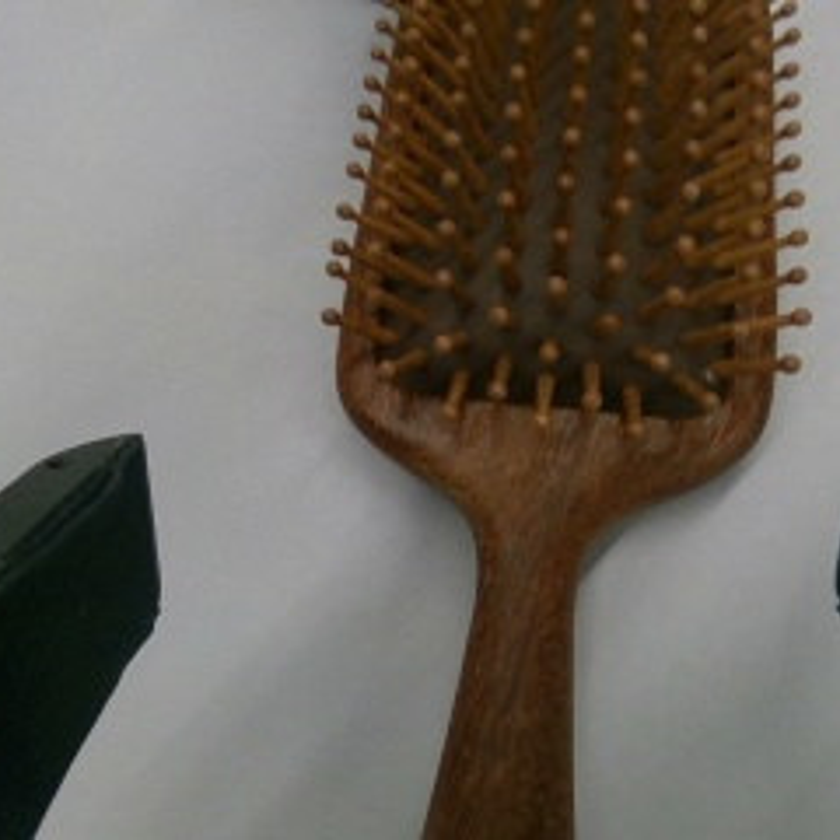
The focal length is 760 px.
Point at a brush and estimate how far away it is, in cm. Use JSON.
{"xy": [558, 320], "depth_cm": 13.4}
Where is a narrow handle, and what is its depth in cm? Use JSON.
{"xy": [502, 789], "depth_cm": 11.8}
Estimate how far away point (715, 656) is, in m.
0.14
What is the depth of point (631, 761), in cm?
13.1
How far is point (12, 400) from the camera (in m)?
0.17
